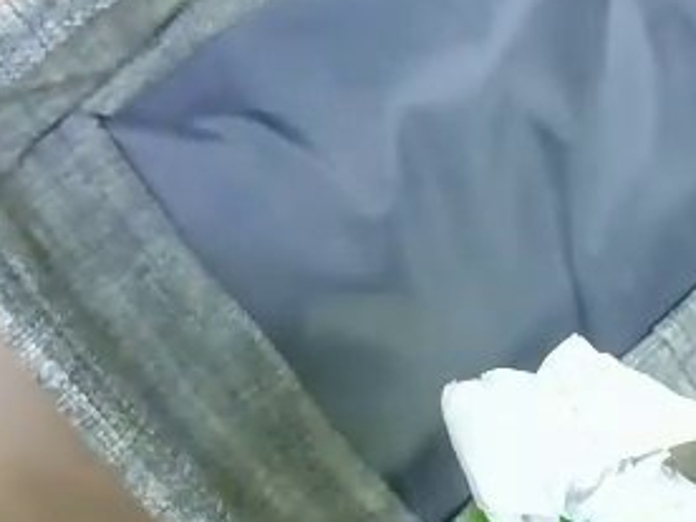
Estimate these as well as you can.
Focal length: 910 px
1. The spot at pixel (442, 293): more than 24 inches from the lens or not? Yes or no?
no
2. what's the real distance the spot at pixel (155, 238) to the spot at pixel (442, 293)
(in inches)
about 3.4 inches
3. Which is further off, the spot at pixel (213, 187) or the spot at pixel (21, 288)?
the spot at pixel (213, 187)
4. Give me the depth of the spot at pixel (109, 518). (in inches)
about 10.1 inches
5. Measure how far the spot at pixel (361, 369) and the spot at pixel (21, 288) are from each other. (in inches)
about 4.4 inches
6. What distance is the spot at pixel (361, 369) from the camera at? (in inches)
about 10.3 inches
7. I want to know how far the spot at pixel (208, 379) is from the camera. (in inches)
about 9.7 inches
8. Looking at this photo, what's the depth of the spot at pixel (155, 238)? (in inches)
about 9.4 inches
